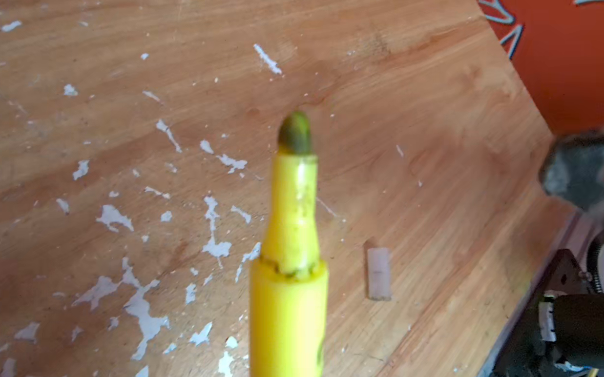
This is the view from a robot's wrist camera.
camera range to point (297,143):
58 millimeters
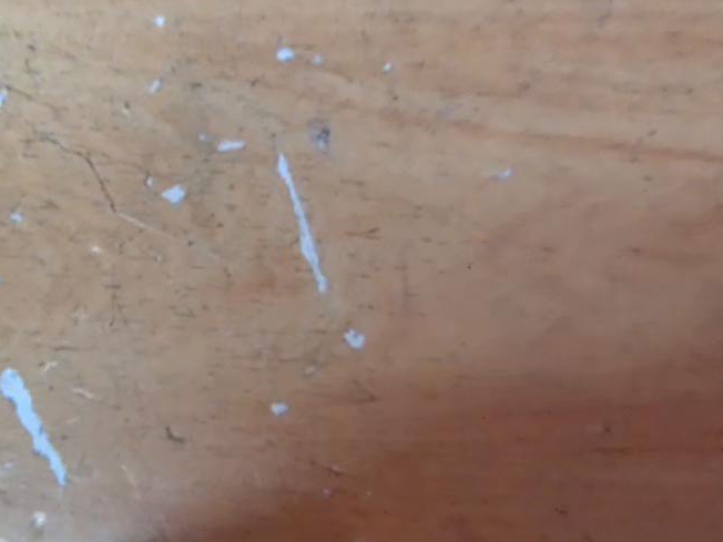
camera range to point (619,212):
116 millimeters
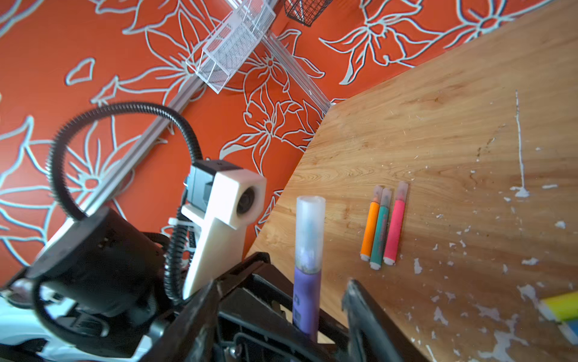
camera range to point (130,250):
153 millimeters
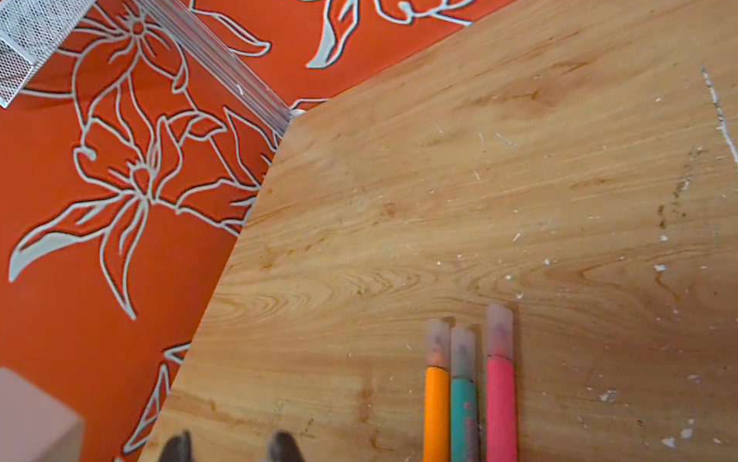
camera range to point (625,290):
354 millimeters
